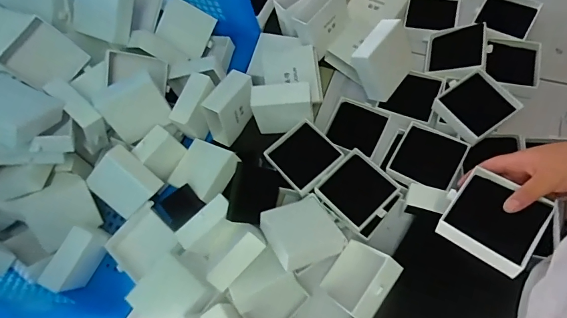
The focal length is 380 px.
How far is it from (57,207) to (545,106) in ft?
2.626

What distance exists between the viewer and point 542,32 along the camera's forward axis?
0.651 m

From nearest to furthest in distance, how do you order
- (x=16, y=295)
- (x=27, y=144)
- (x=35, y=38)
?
(x=16, y=295) → (x=27, y=144) → (x=35, y=38)

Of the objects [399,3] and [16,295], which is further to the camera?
[399,3]

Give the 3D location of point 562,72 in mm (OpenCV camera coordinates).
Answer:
(466, -145, 630)

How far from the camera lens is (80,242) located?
53.4 centimetres

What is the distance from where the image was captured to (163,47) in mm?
625

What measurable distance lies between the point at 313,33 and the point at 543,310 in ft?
1.644

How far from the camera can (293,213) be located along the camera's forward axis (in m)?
0.553

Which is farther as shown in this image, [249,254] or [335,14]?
[335,14]

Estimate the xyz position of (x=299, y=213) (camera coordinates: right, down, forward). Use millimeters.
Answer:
(23, 80, 554)

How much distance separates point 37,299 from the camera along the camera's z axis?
489 millimetres

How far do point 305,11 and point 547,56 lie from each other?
41.9cm

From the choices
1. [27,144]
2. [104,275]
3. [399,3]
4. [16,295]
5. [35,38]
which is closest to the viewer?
[16,295]

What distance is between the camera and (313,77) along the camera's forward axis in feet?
2.096

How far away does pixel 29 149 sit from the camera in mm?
506

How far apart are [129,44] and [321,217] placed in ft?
1.367

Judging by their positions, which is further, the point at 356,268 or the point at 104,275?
the point at 104,275

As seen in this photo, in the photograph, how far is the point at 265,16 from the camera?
2.393ft

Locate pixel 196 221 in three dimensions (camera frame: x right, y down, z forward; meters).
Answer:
(-0.124, 0.089, 0.538)

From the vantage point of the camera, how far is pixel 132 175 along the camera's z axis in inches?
21.69

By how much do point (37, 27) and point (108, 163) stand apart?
0.726 ft

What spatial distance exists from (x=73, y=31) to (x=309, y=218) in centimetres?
49.8
